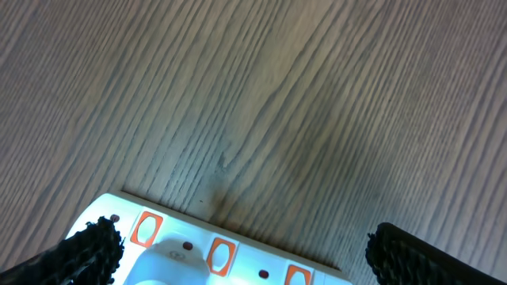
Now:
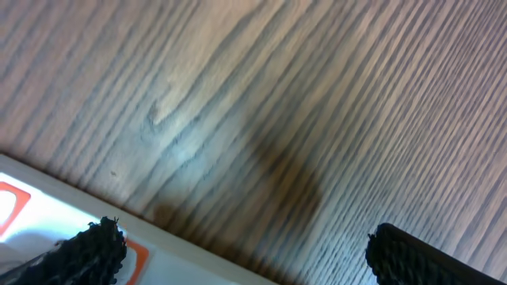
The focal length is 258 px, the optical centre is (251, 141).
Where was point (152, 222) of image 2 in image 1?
[229, 229]
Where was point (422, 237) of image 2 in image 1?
[404, 222]
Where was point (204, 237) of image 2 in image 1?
[263, 235]
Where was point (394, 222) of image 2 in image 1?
[384, 214]
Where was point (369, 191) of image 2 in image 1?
[365, 195]
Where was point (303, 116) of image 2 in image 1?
[316, 152]
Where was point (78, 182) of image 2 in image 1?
[180, 208]
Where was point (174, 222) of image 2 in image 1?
[243, 227]
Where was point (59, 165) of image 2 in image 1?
[167, 199]
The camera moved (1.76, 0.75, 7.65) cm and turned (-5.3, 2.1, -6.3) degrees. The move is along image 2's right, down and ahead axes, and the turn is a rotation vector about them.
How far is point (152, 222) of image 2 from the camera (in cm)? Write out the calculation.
Match in image 1: (229, 229)
Lens distortion: small
Without the rotation = (229, 229) rotated by (5.3, -2.1, 6.3) degrees = (212, 200)
Parallax in x = 212 - 152 = 60 px
Pixels from centre = 212 - 251 = -39 px
Depth = (focal length · move right - pixels from centre · move ahead) / parallax = (258 · 1.76 - (-39) · 7.65) / 60 = (454.08 - (-298.35)) / 60 = 752.43 / 60 = 12.5 cm
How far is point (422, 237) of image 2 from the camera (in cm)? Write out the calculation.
Match in image 1: (404, 222)
Lens distortion: small
Without the rotation = (404, 222) rotated by (5.3, -2.1, 6.3) degrees = (380, 210)
Parallax in x = 380 - 422 = -42 px
Pixels from centre = 380 - 251 = 129 px
Depth = (focal length · move right - pixels from centre · move ahead) / parallax = (258 · 1.76 - 129 · 7.65) / (-42) = (454.08 - 986.85) / (-42) = -532.77 / (-42) = 12.7 cm
